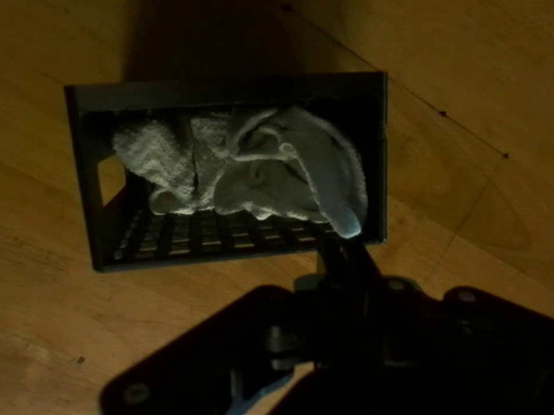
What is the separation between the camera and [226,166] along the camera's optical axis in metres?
0.243

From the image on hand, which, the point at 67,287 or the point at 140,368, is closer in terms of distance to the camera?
the point at 140,368

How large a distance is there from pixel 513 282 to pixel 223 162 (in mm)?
295

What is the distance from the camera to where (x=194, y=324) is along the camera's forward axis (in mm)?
335

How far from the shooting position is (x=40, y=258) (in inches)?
11.91

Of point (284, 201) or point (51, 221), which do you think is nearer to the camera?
point (284, 201)

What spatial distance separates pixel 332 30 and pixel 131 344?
283 mm

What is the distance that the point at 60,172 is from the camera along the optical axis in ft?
0.961

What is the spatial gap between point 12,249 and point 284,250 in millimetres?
217

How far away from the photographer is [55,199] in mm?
296

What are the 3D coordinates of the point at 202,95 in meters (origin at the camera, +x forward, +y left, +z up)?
(0.166, 0.029, 0.044)

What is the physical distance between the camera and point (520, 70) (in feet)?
1.113

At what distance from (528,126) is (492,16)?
9.3 centimetres

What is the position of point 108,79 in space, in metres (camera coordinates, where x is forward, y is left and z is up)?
(0.286, 0.115, 0.087)

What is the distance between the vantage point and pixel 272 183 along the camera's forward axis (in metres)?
0.240

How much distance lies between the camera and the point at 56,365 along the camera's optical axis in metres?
0.321

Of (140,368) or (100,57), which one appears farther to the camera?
(100,57)

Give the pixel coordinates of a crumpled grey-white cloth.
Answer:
[292, 166]
